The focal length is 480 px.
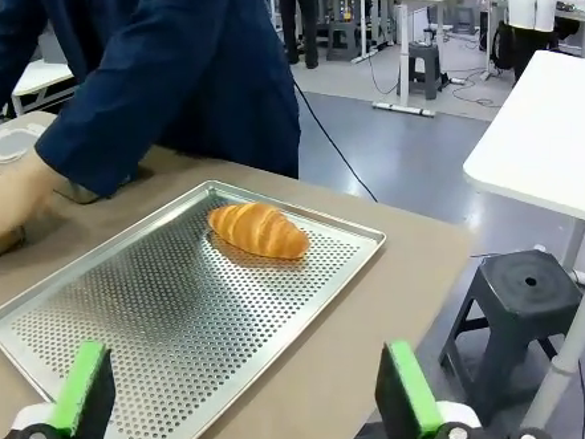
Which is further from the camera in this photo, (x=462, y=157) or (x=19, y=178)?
(x=462, y=157)

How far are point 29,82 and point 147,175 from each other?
111.0 cm

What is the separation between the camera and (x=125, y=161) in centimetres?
56.7

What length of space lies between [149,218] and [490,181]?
51.9 centimetres

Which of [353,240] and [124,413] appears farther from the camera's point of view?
[353,240]

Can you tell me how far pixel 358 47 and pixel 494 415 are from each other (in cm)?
431.9

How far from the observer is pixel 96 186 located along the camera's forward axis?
0.562 metres

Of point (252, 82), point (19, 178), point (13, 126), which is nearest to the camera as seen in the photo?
point (19, 178)

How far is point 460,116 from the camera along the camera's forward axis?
333.7 centimetres

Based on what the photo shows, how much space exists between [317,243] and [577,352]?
658 millimetres

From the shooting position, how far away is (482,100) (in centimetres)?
359.1

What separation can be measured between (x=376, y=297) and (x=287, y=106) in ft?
1.440

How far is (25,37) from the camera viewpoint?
742 millimetres

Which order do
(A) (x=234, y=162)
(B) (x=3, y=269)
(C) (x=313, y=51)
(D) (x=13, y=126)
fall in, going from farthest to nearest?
(C) (x=313, y=51), (D) (x=13, y=126), (A) (x=234, y=162), (B) (x=3, y=269)

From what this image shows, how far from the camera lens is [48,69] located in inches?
67.31

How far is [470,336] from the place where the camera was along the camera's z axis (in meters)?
1.558

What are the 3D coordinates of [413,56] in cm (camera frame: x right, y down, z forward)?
(94.2, -123.8, 346.3)

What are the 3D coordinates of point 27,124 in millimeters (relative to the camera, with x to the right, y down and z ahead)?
(-682, -249, 1093)

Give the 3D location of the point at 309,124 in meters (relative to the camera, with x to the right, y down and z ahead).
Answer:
(0.126, -0.663, 3.301)

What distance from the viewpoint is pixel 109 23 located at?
0.669 m

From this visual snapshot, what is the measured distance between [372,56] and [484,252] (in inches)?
131.20

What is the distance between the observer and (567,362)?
2.839 ft

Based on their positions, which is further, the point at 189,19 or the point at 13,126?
the point at 13,126
